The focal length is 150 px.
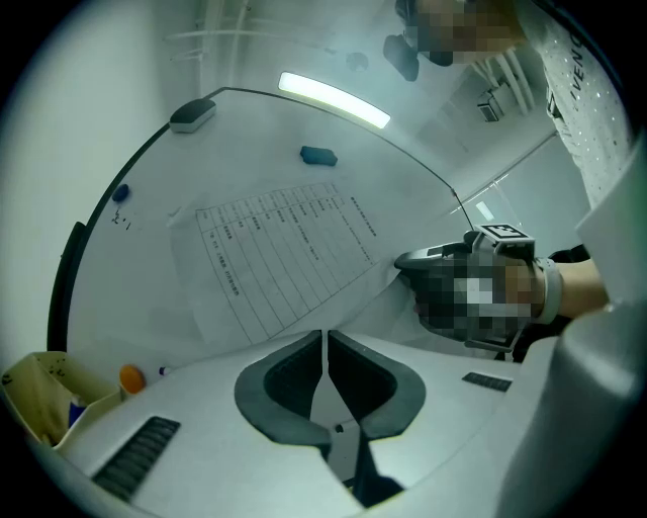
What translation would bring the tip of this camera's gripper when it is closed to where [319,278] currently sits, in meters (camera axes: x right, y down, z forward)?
(-0.010, -0.026, 0.076)

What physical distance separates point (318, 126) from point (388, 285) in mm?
447

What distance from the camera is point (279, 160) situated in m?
0.241

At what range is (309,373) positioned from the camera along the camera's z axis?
8.5 cm

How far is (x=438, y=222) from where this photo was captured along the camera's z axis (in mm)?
401

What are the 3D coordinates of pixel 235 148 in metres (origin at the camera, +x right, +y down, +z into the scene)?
(-0.155, -0.194, 0.217)

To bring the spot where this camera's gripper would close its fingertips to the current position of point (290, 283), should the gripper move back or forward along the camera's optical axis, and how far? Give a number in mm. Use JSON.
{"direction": "forward", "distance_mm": 60}

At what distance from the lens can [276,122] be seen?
295 millimetres

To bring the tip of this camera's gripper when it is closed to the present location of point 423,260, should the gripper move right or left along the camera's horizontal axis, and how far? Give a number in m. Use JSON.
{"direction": "right", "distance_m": 0.140}

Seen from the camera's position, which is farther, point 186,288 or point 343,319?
point 343,319

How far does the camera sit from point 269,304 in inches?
6.03

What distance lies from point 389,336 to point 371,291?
7.0 cm

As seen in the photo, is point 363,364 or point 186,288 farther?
point 186,288

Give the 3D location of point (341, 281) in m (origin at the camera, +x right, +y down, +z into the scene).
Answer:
(0.025, 0.033, 0.196)

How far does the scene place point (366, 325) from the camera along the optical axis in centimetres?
18.6

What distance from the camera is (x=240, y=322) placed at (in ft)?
0.443

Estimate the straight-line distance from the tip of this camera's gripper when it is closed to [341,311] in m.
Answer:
0.073

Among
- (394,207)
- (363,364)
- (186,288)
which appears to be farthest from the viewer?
(394,207)

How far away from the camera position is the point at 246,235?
171mm

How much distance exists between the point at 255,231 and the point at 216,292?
0.275 feet

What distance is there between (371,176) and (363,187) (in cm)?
6.9

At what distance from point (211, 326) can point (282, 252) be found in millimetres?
111

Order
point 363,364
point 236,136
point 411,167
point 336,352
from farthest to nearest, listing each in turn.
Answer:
point 411,167 > point 236,136 > point 336,352 > point 363,364

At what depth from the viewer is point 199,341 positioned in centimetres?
11.3

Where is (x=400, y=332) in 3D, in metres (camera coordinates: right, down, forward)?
(0.119, 0.115, 0.201)

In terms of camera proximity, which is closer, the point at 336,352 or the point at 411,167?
the point at 336,352

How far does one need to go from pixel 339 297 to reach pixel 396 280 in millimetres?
114
